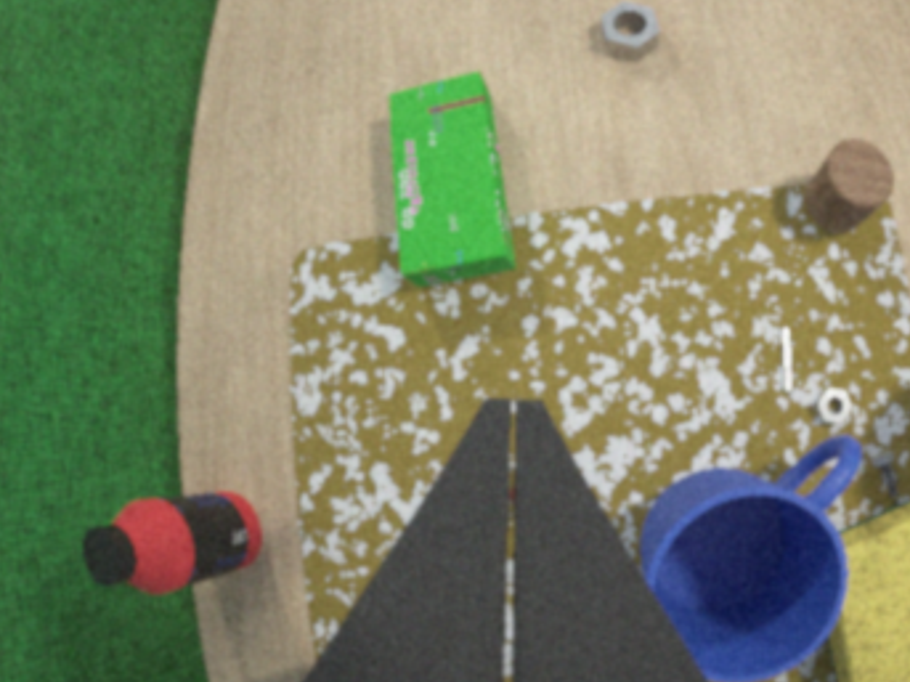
how far do I still have to push forward to be even with the sponge located at (898, 614)
Answer in a sentence.
I'd say 6.7 centimeters.
Question for the scene: gripper goes 5 centimeters ahead in its facing direction — is the bolt located at (887, 471) still beyond it? (yes/no)
yes
Should the jaws be shifted right to match up with the driver bit? (yes/no)
yes
if the hand moves 6.5 centimeters straight ahead, does it still fall short of the nut located at (842, 407)
(yes/no)
yes
Where does the bolt located at (887, 471) lie vertically with respect to the gripper's line of approach, according to the wrist camera? Tell me briefly.
9.0 centimeters down in the tool frame.
